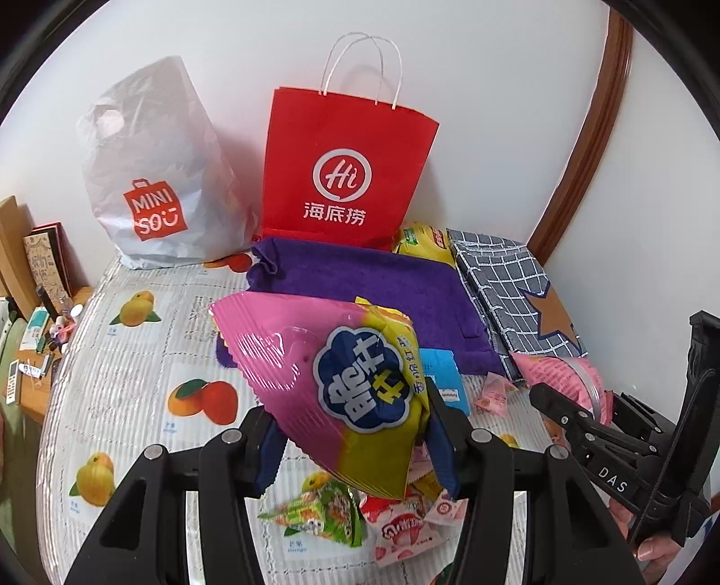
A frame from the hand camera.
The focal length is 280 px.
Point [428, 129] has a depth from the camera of 31.0 cm.
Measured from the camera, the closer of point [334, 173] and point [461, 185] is point [334, 173].
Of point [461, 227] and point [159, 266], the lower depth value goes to point [159, 266].
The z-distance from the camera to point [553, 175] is 50.5 cm.
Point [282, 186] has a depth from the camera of 36.1 cm.
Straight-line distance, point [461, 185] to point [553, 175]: 29.0 cm.
